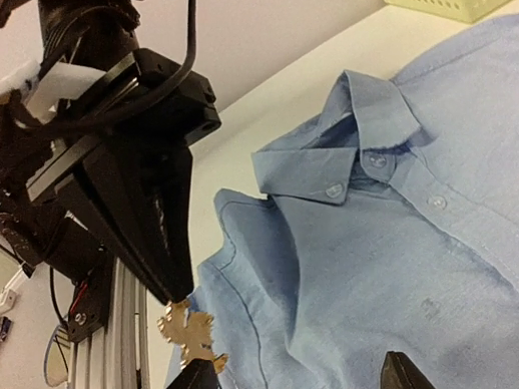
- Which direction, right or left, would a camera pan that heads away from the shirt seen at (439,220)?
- left
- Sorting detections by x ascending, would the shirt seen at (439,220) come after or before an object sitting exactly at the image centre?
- after
